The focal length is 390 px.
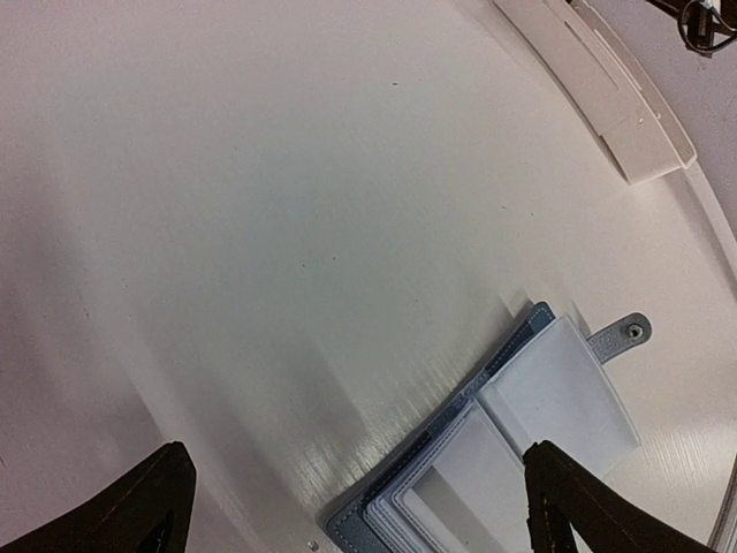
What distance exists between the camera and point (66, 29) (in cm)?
15.6

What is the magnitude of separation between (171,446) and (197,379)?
0.161 ft

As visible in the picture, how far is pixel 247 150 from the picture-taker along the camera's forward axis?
172 mm

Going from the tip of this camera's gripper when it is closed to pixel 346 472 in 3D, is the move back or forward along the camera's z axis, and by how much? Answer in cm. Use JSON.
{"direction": "forward", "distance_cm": 4.8}

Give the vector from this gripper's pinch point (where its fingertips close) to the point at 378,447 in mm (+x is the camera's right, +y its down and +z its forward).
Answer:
(9, 20, 56)

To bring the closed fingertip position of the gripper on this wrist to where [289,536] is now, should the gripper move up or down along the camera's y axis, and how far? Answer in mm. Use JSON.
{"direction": "down", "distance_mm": 48}

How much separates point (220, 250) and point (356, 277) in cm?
5.9

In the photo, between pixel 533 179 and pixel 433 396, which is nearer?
pixel 433 396

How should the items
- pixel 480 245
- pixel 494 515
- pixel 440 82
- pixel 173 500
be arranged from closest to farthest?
pixel 173 500, pixel 494 515, pixel 480 245, pixel 440 82

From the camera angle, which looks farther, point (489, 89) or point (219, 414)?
point (489, 89)

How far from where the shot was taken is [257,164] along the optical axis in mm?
172

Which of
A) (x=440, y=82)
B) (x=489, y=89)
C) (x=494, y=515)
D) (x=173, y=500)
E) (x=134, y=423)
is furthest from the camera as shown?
(x=489, y=89)

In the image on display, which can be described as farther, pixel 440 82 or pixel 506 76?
pixel 506 76

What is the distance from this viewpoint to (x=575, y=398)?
17.2 cm

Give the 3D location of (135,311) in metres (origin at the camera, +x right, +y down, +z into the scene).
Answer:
(-0.084, 0.016, 0.132)

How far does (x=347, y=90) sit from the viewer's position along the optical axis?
209 mm

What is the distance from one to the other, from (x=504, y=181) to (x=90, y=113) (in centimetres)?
23.7

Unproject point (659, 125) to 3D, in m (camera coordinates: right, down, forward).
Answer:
(0.260, -0.125, 0.254)

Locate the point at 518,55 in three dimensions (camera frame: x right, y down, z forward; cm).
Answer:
(15.1, -20.0, 30.9)

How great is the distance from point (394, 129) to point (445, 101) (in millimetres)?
55

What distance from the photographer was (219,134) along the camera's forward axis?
0.170m

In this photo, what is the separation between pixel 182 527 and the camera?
0.083m

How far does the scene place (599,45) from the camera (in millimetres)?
266

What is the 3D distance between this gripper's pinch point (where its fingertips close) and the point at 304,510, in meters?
0.057

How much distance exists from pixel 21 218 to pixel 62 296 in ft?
0.140

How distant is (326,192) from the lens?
180 mm

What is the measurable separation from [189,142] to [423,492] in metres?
0.184
